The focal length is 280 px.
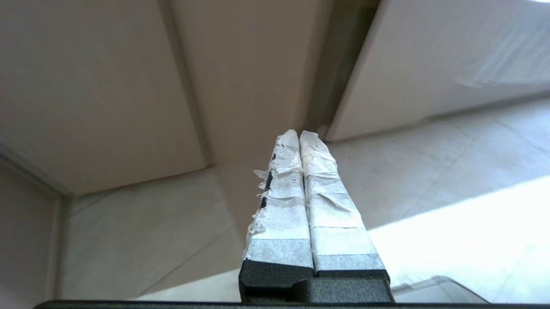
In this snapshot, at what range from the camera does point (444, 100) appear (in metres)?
1.033

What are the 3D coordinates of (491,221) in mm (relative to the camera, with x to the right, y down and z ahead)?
(754, 223, 955)

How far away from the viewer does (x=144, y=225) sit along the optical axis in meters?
0.869

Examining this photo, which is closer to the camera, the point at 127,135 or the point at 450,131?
the point at 127,135

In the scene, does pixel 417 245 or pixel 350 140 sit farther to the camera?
pixel 350 140

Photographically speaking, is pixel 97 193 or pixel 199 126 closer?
pixel 199 126

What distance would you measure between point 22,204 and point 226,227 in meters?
0.531

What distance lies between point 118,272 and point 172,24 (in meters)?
0.698

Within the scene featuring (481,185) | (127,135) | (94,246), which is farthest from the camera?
(481,185)

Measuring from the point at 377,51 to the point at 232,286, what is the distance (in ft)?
2.450

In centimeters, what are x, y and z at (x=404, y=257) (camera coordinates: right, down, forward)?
(41.0, 31.7, 87.4)

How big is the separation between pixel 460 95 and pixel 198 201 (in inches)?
40.53

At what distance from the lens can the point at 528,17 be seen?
0.768 meters

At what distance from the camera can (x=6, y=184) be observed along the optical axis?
66.3cm

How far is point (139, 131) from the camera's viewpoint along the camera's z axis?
69.0 cm

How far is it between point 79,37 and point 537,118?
168.4 centimetres

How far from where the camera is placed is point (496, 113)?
1232 mm

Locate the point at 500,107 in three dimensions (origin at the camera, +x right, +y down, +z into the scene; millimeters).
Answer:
(1030, -230, 1254)

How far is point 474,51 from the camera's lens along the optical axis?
0.795 meters

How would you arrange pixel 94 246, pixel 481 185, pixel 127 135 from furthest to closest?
pixel 481 185, pixel 94 246, pixel 127 135

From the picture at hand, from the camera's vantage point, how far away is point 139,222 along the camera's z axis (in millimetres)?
873

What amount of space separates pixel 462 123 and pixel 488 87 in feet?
0.608

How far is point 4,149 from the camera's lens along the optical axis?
60.3 centimetres
